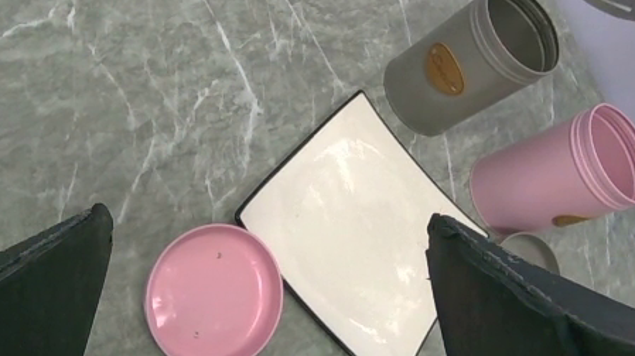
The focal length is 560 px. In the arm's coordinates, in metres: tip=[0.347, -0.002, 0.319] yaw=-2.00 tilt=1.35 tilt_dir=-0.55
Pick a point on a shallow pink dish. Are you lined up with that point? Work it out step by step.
Shallow pink dish: pixel (214, 286)
Spot straight below the gripper: (84, 341)
Gap right in the picture: about 0.093 m
Gap up in the picture: about 0.049 m
Picture right, in the arm's axes = (cos(yaw), sin(yaw)) = (cos(-2.00), sin(-2.00)) = (-0.416, -0.909)
Picture up, in the arm's axes = (-sin(yaw), cos(yaw)) = (0.909, -0.416)
Move = gap right * picture right + gap up * picture up = 0.093 * (-0.416, -0.909) + 0.049 * (0.909, -0.416) = (0.006, -0.105) m
Goal = tip + move = (0.347, -0.002) + (0.006, -0.105) = (0.353, -0.107) m
Length of the move = sqrt(0.006^2 + (-0.105)^2) = 0.105 m
Lined up (within 0.02 m)? 0.105 >= 0.02, so no
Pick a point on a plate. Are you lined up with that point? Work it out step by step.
Plate: pixel (342, 212)
Spot straight below the gripper: (84, 341)
Gap right in the picture: about 0.217 m
Gap up in the picture: about 0.133 m
Picture right, in the arm's axes = (cos(yaw), sin(yaw)) = (cos(-2.00), sin(-2.00)) = (-0.416, -0.909)
Picture up, in the arm's axes = (-sin(yaw), cos(yaw)) = (0.909, -0.416)
Move = gap right * picture right + gap up * picture up = 0.217 * (-0.416, -0.909) + 0.133 * (0.909, -0.416) = (0.031, -0.253) m
Goal = tip + move = (0.347, -0.002) + (0.031, -0.253) = (0.378, -0.255) m
Length of the move = sqrt(0.031^2 + (-0.253)^2) = 0.255 m
Lined up (within 0.02 m)? 0.255 >= 0.02, so no
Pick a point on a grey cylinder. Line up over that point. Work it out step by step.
Grey cylinder: pixel (497, 45)
Spot straight below the gripper: (84, 341)
Gap right in the picture: about 0.301 m
Gap up in the picture: about 0.268 m
Picture right, in the arm's axes = (cos(yaw), sin(yaw)) = (cos(-2.00), sin(-2.00)) = (-0.416, -0.909)
Picture up, in the arm's axes = (-sin(yaw), cos(yaw)) = (0.909, -0.416)
Move = gap right * picture right + gap up * picture up = 0.301 * (-0.416, -0.909) + 0.268 * (0.909, -0.416) = (0.118, -0.385) m
Goal = tip + move = (0.347, -0.002) + (0.118, -0.385) = (0.465, -0.387) m
Length of the move = sqrt(0.118^2 + (-0.385)^2) = 0.403 m
Lined up to begin with (within 0.02 m)? 0.403 >= 0.02, so no
